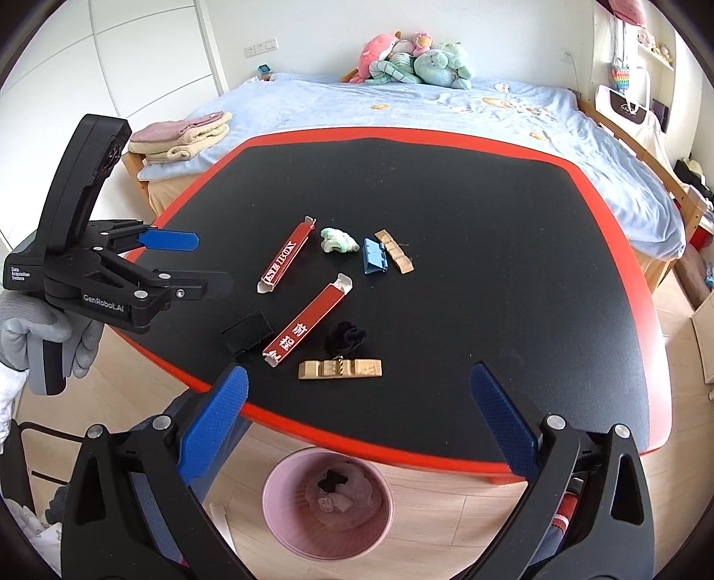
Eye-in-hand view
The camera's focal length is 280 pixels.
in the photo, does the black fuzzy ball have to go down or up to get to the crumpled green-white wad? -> up
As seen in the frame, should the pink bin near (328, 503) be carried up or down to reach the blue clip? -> up
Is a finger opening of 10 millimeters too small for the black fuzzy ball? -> yes
